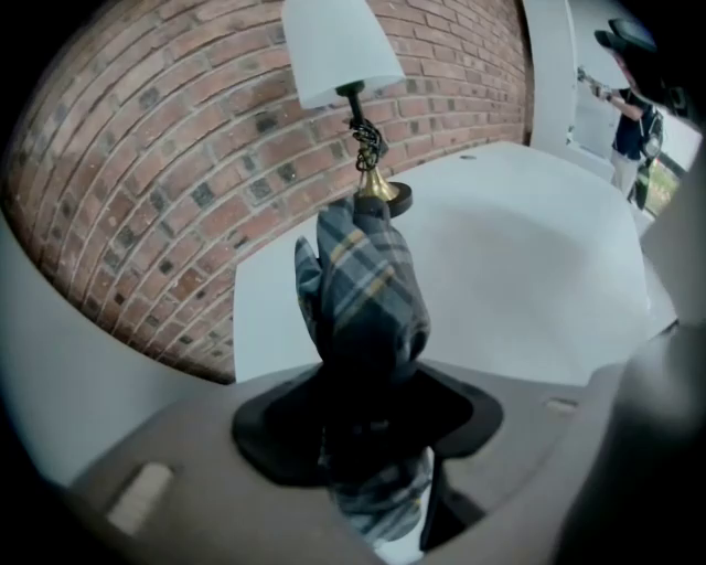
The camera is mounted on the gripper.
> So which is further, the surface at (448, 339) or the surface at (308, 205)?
surface at (308, 205)
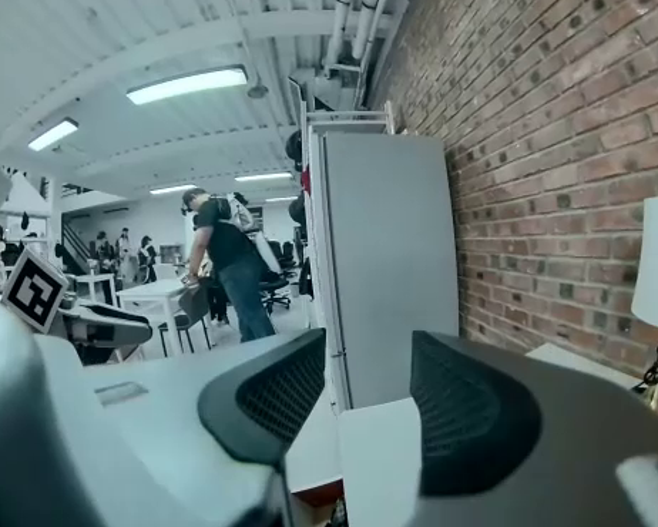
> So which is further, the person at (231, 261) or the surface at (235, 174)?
surface at (235, 174)
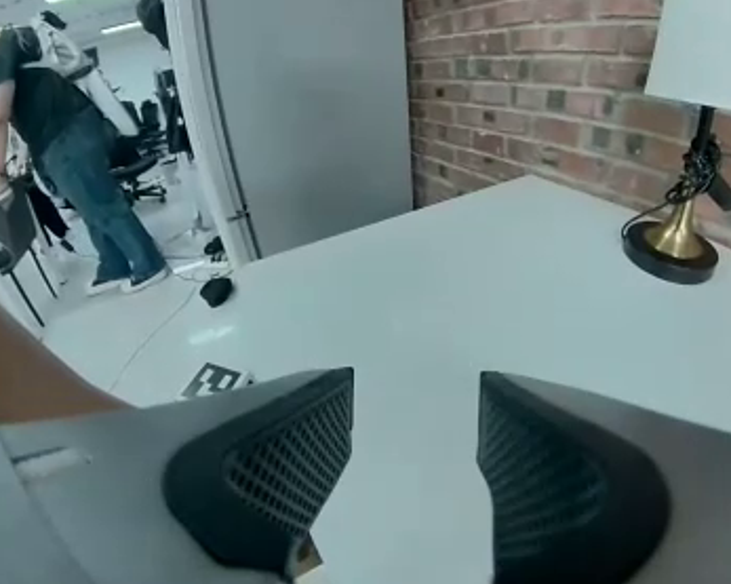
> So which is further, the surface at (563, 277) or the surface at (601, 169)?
surface at (601, 169)
